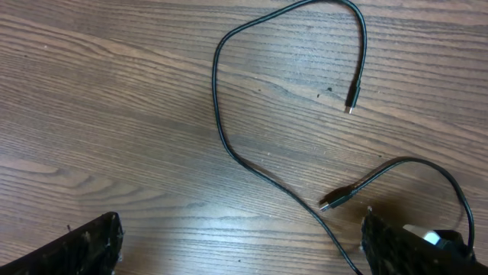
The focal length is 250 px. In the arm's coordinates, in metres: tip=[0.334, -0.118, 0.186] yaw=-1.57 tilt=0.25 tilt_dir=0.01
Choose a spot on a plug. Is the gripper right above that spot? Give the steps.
Plug: pixel (335, 200)
Spot straight below the gripper: (244, 133)
Offset right in the picture ~ 0.109 m
Offset up in the picture ~ -0.079 m
Picture right, in the arm's axes = (cos(yaw), sin(yaw)) = (cos(-1.57), sin(-1.57)) = (0.001, -1.000)
Picture up, in the arm's axes = (-sin(yaw), cos(yaw)) = (1.000, 0.001)
Move = offset right * picture right + offset up * picture up = 0.109 * (0.001, -1.000) + (-0.079) * (1.000, 0.001) = (-0.079, -0.109) m
Goal = tip + move = (0.334, -0.118) + (-0.079, -0.109) = (0.255, -0.227) m
Distance to move = sqrt((-0.079)**2 + (-0.109)**2) = 0.135 m
Lined up (within 0.02 m)? 0.135 >= 0.02, so no
